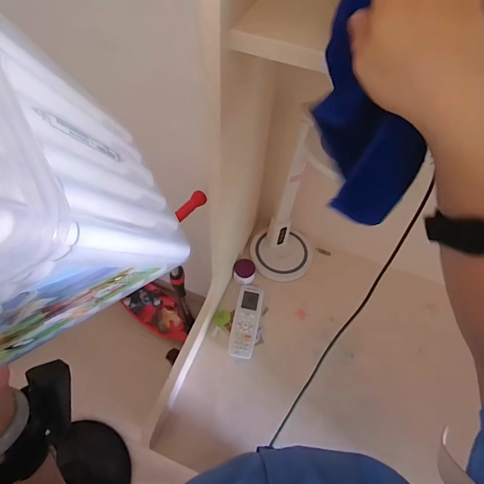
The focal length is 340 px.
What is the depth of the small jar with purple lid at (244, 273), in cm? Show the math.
Edges: (244, 258), (244, 284)
Physical size across the line of sight ≈ 6.0 cm
Size in pixels = 284 - 258 = 26 px
Depth = focal length * physical size / size in pixels = 340 * 6.0 / 26 = 78.5 cm
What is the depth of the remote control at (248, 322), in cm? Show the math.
Edges: (253, 286), (239, 358)
Physical size across the line of sight ≈ 15.3 cm
Size in pixels = sqrt((253 - 239)^2 + (358 - 286)^2) = 73 px
Depth = focal length * physical size / size in pixels = 340 * 15.3 / 73 = 71.3 cm
